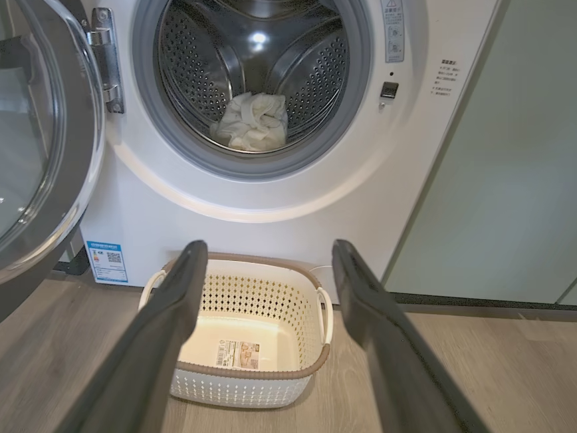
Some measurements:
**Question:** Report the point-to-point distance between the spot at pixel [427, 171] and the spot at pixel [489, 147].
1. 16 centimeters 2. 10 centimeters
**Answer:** 2. 10 centimeters

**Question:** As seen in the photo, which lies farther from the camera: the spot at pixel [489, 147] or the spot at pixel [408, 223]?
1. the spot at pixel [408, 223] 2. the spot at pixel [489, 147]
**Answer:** 1. the spot at pixel [408, 223]

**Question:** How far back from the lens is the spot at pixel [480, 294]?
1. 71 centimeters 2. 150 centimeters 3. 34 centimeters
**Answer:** 1. 71 centimeters

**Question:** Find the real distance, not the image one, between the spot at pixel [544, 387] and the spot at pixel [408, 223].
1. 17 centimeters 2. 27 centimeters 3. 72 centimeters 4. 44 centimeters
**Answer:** 4. 44 centimeters

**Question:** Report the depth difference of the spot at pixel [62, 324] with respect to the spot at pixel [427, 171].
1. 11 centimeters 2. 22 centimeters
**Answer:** 1. 11 centimeters

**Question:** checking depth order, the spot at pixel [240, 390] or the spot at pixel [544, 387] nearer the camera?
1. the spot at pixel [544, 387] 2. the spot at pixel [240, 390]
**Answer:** 2. the spot at pixel [240, 390]

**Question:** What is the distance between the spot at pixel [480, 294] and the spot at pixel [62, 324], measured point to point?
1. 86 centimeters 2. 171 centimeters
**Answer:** 1. 86 centimeters

